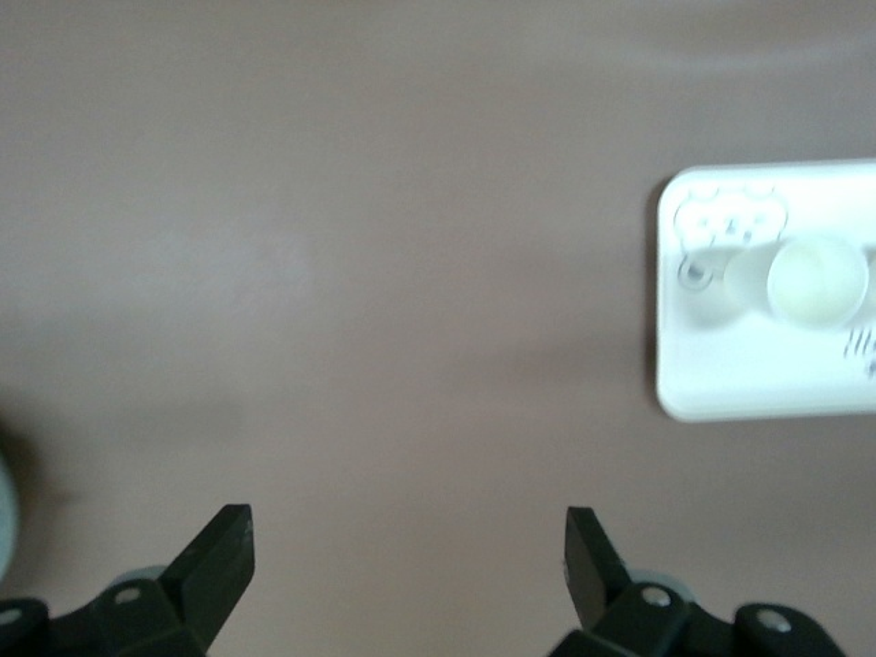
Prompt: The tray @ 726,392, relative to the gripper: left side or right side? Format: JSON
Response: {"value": "right"}

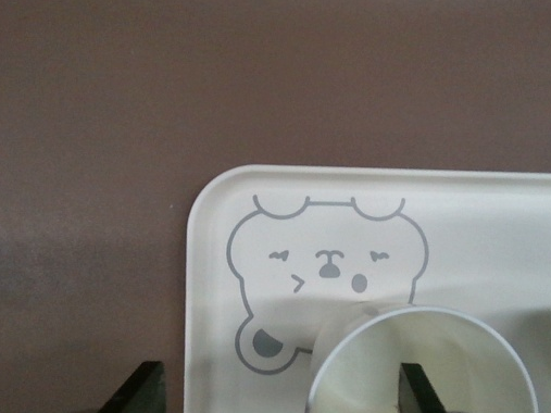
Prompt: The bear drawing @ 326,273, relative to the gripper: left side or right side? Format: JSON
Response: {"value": "right"}

